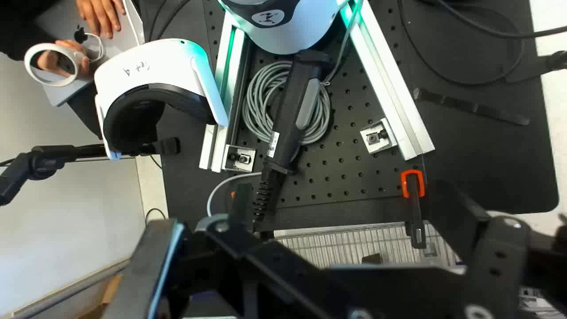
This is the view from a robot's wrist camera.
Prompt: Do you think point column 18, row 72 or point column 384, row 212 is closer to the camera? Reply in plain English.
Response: Point column 384, row 212 is in front.

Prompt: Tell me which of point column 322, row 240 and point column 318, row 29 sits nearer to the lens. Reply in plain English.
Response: Point column 318, row 29, by the look of it.

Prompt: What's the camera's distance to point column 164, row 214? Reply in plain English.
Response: It's 62.0 inches away.

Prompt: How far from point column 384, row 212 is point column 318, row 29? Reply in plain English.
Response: I get 11.2 inches.

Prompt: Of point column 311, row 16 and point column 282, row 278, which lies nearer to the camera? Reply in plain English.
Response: Point column 282, row 278 is the nearer one.

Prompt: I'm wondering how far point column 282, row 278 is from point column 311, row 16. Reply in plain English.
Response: approx 15.8 inches

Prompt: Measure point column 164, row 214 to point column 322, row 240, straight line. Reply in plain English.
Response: Around 31.7 inches, point to point.

